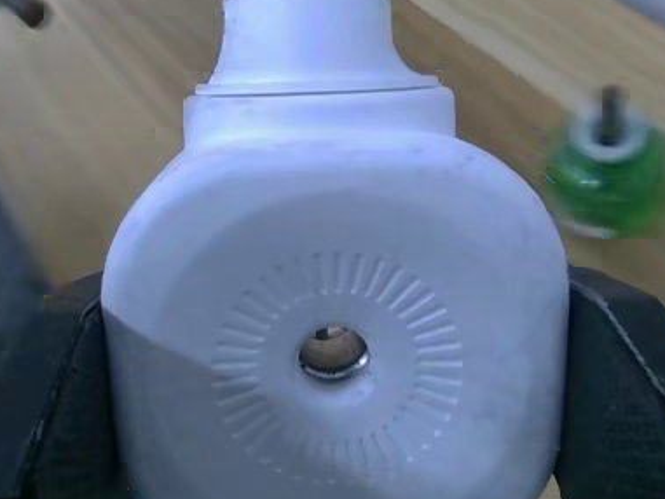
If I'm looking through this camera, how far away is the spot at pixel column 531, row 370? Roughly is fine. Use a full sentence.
From where the picture was taken, the spot at pixel column 531, row 370 is about 8 centimetres away.
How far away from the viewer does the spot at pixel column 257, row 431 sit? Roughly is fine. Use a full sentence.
In camera coordinates, the spot at pixel column 257, row 431 has a depth of 8 centimetres.
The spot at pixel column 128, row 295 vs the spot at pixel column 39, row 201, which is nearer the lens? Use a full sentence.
The nearer to the camera, of the spot at pixel column 128, row 295 and the spot at pixel column 39, row 201, is the spot at pixel column 128, row 295.
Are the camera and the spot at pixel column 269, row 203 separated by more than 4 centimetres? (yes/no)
yes
